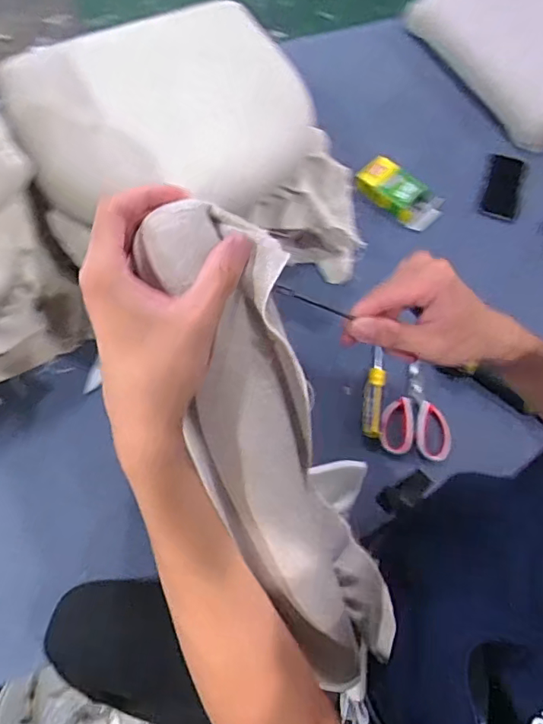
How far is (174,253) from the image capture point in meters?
0.300

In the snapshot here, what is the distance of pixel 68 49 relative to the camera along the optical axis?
0.835 metres

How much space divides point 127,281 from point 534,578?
48.6cm

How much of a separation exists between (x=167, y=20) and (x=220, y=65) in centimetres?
17.4

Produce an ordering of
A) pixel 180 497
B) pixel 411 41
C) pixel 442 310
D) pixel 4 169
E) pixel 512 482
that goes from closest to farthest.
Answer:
pixel 180 497 → pixel 442 310 → pixel 512 482 → pixel 4 169 → pixel 411 41

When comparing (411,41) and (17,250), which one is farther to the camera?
(411,41)

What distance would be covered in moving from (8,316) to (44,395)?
0.141m

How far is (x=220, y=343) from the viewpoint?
12.23 inches

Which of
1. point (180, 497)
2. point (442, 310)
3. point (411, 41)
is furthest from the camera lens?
point (411, 41)

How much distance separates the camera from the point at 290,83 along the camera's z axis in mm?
855

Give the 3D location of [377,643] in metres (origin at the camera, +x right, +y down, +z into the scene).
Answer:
(0.083, 0.221, 0.403)

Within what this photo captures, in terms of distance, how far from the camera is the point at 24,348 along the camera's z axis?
2.490 ft

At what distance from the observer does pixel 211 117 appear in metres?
0.759

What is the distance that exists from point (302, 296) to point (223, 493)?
595 mm

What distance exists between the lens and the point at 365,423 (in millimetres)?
794

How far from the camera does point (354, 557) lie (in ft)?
1.371

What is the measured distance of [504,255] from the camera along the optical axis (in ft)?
3.079

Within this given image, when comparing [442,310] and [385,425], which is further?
[385,425]

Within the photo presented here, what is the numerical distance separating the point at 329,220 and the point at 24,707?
1163 millimetres

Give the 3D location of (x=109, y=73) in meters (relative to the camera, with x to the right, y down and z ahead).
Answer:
(-0.253, -0.452, 0.802)

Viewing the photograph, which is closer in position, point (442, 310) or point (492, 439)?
point (442, 310)

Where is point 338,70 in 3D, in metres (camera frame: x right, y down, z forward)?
(0.145, -0.629, 1.105)

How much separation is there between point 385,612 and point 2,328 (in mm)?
610
